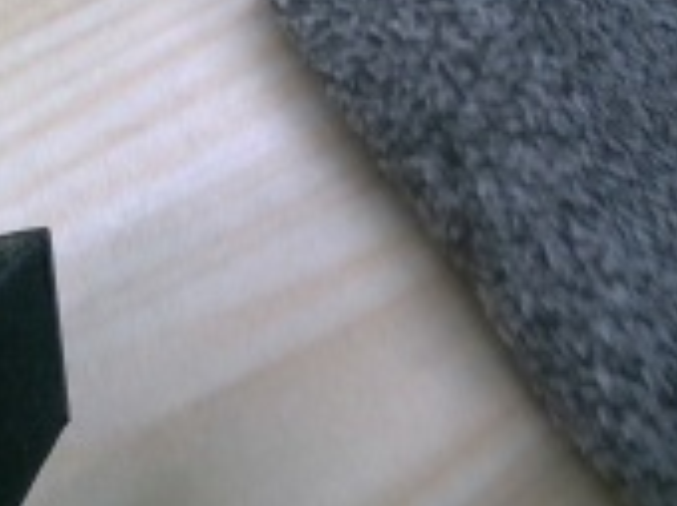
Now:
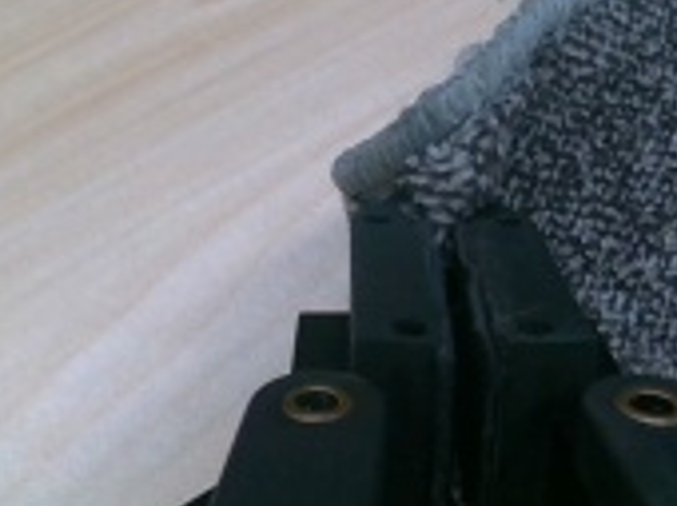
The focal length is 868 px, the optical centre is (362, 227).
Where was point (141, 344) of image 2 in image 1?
out of view
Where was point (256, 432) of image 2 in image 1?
on the gripper
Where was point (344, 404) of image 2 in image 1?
on the gripper
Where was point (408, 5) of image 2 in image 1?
out of view
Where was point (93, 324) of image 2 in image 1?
out of view
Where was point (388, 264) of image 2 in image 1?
on the gripper
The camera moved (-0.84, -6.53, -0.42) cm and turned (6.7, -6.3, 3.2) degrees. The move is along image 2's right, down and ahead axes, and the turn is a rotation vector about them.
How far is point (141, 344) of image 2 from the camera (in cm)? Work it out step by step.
Same point in image 1: out of view, so can't triangulate
Estimated depth ~ 17.2 cm
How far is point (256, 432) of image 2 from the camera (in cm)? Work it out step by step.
Same point in image 1: it moves with the camera, so can't triangulate
Estimated depth ~ 6.8 cm
